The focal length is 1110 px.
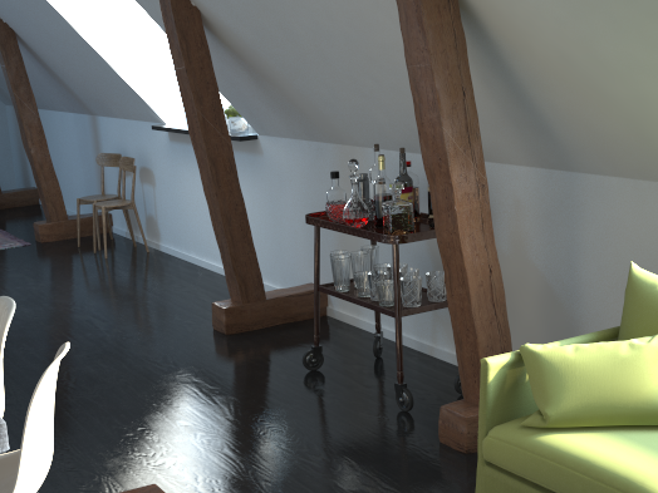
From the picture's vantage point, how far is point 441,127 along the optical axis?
381cm

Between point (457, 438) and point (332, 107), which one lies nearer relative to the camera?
point (457, 438)

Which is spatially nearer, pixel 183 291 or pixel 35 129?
pixel 183 291

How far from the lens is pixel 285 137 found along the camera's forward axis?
20.6 ft

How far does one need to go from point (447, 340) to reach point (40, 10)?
4023 millimetres

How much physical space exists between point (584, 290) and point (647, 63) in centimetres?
116

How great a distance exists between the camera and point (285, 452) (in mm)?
4178

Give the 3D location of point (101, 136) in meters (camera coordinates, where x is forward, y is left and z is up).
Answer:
(9.10, 1.86, 0.90)

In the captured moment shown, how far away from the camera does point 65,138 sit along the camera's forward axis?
32.8 ft

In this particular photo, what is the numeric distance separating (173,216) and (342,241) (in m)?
2.38

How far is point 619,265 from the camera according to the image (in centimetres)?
414

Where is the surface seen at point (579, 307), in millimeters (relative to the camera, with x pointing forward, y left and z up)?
(4353, -965, -241)

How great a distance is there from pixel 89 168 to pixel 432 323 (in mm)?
5054

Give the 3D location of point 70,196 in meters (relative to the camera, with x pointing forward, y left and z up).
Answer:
(10.14, 2.36, 0.46)

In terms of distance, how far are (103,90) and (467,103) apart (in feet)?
16.2

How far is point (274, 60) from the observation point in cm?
543

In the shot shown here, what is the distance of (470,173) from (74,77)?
533cm

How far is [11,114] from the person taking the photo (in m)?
11.5

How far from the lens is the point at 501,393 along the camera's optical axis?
321 centimetres

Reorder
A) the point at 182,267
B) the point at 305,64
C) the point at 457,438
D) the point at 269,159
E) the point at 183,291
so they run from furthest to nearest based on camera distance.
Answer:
1. the point at 182,267
2. the point at 183,291
3. the point at 269,159
4. the point at 305,64
5. the point at 457,438

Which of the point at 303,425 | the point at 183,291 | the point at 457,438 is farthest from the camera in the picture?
the point at 183,291

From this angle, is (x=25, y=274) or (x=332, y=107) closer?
(x=332, y=107)

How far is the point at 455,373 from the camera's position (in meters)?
5.01
